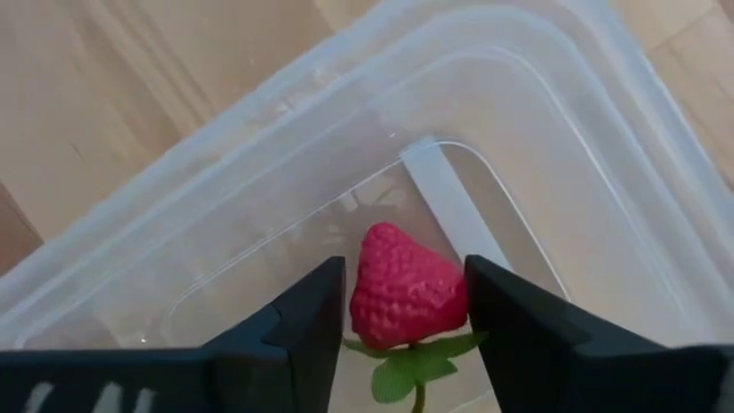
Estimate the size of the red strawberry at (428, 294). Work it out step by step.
Physical size ≈ 2.9 cm
Edge pixels: (357, 281), (467, 302)
Apparent size = √((467 − 357)² + (302 − 281)²) = 112 px
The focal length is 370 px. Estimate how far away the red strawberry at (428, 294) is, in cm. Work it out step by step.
Depth = focal length × physical size ÷ apparent size = 370 × 2.9 ÷ 112 = 9.6 cm
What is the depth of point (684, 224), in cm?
10.6
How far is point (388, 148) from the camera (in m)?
0.114
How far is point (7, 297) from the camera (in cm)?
13.9
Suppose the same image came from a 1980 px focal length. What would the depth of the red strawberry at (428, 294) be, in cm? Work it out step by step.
Depth = focal length × physical size ÷ apparent size = 1980 × 2.9 ÷ 112 = 51.3 cm
